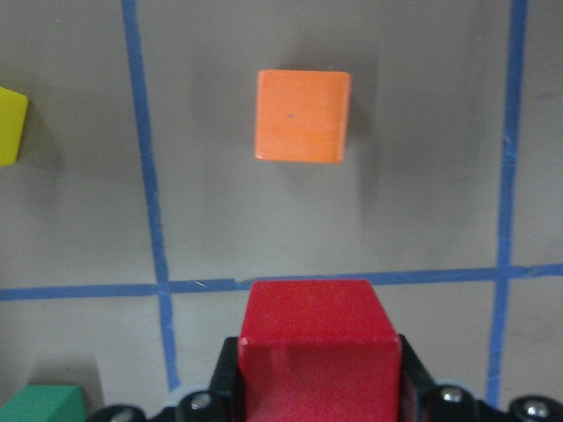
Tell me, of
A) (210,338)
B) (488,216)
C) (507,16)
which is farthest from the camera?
(210,338)

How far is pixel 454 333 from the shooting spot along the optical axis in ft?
0.986

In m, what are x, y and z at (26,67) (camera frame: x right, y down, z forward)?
(-0.176, -0.096, 0.274)

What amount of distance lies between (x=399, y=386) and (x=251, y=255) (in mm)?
175

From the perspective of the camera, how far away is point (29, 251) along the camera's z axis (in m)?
0.306

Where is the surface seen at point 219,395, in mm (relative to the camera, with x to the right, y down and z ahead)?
(-19, 53, 114)

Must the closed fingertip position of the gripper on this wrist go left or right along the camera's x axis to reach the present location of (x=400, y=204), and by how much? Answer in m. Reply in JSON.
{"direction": "right", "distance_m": 0.068}

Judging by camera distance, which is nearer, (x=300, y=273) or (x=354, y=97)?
(x=354, y=97)

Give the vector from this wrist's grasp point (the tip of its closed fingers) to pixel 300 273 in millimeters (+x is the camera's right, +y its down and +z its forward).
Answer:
(-1, -12, 138)

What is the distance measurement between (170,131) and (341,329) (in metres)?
0.201

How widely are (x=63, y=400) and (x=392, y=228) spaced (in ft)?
0.925

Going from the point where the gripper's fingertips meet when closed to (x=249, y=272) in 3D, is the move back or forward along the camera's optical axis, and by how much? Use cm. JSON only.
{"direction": "forward", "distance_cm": 14.0}

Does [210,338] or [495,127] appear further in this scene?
[210,338]

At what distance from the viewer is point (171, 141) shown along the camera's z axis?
0.280 metres

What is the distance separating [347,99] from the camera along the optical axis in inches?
8.73

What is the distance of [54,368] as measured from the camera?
32.8 cm

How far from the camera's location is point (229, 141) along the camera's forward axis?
0.912 feet

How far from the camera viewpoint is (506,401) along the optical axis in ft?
1.020

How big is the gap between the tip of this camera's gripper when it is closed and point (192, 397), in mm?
62

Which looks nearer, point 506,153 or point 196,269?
point 506,153

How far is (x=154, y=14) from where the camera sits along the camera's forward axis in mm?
262

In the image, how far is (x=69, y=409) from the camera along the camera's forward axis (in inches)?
12.41

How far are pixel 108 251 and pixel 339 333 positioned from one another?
0.758 feet

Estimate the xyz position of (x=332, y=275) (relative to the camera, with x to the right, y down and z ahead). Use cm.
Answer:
(3.3, 4.9, 29.6)

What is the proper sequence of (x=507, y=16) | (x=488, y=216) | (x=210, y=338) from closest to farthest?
(x=507, y=16) → (x=488, y=216) → (x=210, y=338)

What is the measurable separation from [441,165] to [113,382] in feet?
0.992
